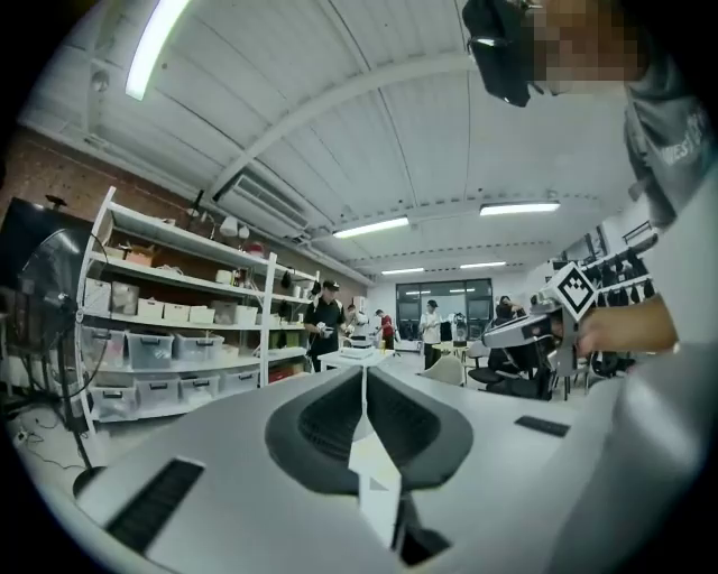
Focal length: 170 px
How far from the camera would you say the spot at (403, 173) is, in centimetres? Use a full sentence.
Along the camera's viewing axis, the spot at (403, 173) is 190 centimetres out.
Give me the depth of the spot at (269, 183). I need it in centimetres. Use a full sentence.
In camera coordinates, the spot at (269, 183) has a depth of 190 centimetres.
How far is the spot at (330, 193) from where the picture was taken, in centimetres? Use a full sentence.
The camera is separated from the spot at (330, 193) by 228 centimetres.
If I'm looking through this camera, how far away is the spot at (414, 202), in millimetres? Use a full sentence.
Seen from the camera, the spot at (414, 202) lies at a depth of 2435 millimetres.
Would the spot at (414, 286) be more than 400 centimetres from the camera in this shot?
Yes.
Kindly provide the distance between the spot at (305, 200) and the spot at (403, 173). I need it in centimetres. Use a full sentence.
The real-world distance between the spot at (305, 200) and the spot at (403, 173) is approximately 139 centimetres.
